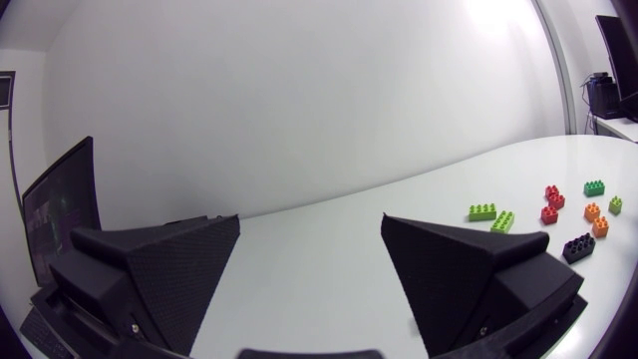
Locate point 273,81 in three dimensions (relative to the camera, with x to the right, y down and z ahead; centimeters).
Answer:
(-12.0, -28.0, 74.4)

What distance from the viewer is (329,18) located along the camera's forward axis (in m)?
0.689

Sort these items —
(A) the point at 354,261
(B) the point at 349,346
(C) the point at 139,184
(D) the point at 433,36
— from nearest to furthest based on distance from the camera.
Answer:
(B) the point at 349,346 → (A) the point at 354,261 → (D) the point at 433,36 → (C) the point at 139,184

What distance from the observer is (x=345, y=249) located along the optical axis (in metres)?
0.443

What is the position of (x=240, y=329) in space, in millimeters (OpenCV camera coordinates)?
(-104, 258, 268)

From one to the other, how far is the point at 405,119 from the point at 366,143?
0.167 m

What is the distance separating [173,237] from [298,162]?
0.731 meters

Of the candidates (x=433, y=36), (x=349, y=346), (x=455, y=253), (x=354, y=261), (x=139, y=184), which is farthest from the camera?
(x=139, y=184)

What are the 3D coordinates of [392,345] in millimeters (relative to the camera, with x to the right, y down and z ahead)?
(97, 212, 184)

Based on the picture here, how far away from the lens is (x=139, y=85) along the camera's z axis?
0.773m

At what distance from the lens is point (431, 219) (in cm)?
43.6

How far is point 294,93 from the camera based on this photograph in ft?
2.454

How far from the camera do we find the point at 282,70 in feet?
2.413

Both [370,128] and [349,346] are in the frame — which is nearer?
[349,346]

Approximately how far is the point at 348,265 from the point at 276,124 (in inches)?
21.15

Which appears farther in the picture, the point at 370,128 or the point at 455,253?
the point at 370,128

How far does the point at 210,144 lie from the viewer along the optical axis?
31.46 inches

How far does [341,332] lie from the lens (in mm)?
231

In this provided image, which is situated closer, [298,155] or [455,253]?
[455,253]

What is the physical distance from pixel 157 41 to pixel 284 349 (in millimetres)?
1132

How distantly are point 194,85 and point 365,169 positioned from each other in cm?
71.5

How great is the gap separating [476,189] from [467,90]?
456mm

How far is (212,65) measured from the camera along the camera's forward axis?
745mm
